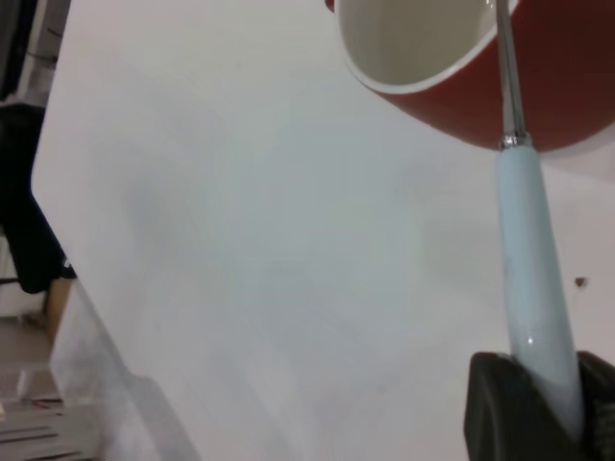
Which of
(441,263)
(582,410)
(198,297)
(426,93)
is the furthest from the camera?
(198,297)

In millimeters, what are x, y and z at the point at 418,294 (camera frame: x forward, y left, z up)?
(275, -55, -27)

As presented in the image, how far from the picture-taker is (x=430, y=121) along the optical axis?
0.641ft

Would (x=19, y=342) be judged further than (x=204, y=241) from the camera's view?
Yes

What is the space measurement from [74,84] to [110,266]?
24.9cm

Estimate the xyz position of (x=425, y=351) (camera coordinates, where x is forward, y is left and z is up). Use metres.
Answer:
(0.269, -0.057, -0.053)

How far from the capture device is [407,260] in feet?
0.924

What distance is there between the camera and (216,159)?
425 mm

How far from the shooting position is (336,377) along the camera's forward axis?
12.27 inches

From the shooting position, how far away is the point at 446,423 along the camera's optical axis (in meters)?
0.258

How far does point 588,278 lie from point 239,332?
8.95 inches

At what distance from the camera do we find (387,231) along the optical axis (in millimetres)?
293

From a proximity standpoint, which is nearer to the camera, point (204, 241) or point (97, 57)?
point (204, 241)

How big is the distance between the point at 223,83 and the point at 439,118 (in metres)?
0.267

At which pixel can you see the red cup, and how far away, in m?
[548,95], 0.178 m

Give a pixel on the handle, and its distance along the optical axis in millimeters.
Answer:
(534,279), 120 millimeters

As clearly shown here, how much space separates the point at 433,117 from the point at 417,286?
10.8 cm

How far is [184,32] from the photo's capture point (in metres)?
0.477

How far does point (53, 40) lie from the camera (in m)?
1.117
